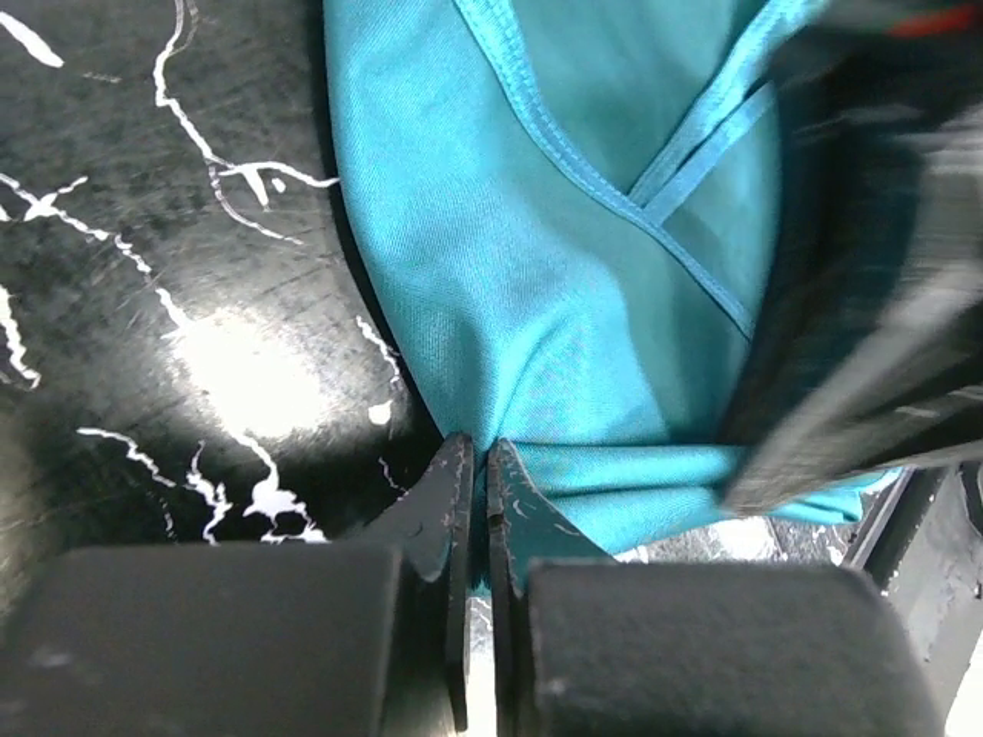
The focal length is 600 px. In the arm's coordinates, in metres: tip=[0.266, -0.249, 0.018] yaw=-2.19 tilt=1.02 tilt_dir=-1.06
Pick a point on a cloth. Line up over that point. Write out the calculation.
Cloth: at (561, 168)
Where the gripper would land: (486, 451)
Gap right in the picture ≈ 0.031 m
Gap up in the picture ≈ 0.080 m
Picture right, in the arm's axes = (cos(yaw), sin(yaw)) = (cos(-2.19), sin(-2.19)) = (-0.580, -0.814)
Picture up, in the arm's axes = (-sin(yaw), cos(yaw)) = (0.814, -0.580)
Move = gap right × picture right + gap up × picture up = 0.031 × (-0.580, -0.814) + 0.080 × (0.814, -0.580) = (0.047, -0.072) m
Goal = tip + move = (0.266, -0.249) + (0.047, -0.072) = (0.313, -0.321) m
Distance to move = √(0.047² + (-0.072)²) = 0.086 m
Lined up before moving (within 0.02 m)? 0.086 ≥ 0.02, so no
